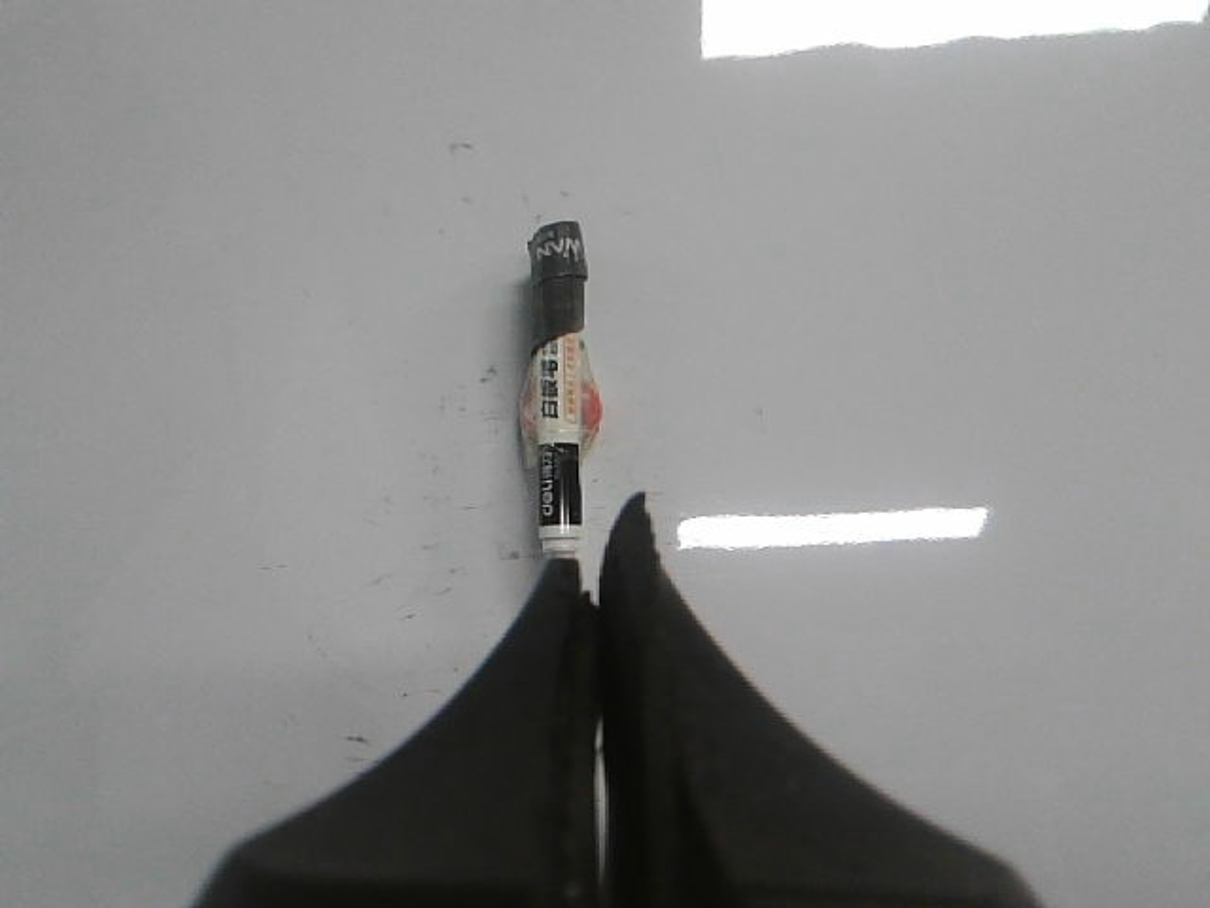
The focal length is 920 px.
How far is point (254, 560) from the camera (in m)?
0.34
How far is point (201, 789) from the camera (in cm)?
32.0
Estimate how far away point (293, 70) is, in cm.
36.6
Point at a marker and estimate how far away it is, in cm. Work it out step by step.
Location: (560, 401)
Endpoints: (524, 388), (596, 388)
Size in the image = 596 - 524 = 72 px
Real size: about 2.5 cm
Distance from the camera = focal length * real size / size in the image = 920 * 2.5 / 72 = 31.9 cm
